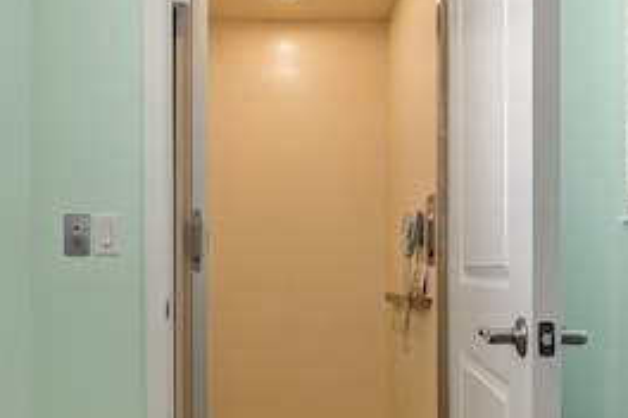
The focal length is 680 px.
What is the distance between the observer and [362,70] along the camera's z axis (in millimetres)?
3682

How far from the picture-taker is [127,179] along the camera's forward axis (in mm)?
1868

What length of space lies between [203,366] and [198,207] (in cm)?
49

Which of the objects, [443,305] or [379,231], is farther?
[379,231]

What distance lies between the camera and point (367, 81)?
368 centimetres

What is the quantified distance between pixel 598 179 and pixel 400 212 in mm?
1586

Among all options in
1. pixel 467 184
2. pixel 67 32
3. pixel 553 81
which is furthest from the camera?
pixel 67 32

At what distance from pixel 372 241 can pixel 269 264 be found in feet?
1.82

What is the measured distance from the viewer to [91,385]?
1.79 meters

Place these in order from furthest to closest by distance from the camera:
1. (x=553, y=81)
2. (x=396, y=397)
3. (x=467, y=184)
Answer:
(x=396, y=397) → (x=467, y=184) → (x=553, y=81)

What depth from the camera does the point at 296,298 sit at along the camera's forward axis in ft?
11.7

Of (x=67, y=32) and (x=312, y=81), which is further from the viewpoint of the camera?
(x=312, y=81)

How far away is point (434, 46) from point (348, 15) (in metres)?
1.21

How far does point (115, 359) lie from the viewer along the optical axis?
1.80m

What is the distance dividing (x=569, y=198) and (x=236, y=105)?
2238 mm

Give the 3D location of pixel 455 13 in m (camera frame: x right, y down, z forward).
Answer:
(0.37, -0.50, 1.86)

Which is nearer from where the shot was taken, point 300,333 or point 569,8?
point 569,8

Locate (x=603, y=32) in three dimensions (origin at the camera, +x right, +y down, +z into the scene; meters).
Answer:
(0.66, -0.39, 1.64)

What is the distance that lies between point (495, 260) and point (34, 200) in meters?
1.26

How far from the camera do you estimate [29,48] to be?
1901 millimetres

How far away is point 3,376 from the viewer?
1.64 metres

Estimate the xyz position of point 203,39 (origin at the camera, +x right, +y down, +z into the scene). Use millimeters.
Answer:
(-335, -497, 2116)

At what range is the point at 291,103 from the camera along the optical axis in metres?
3.66
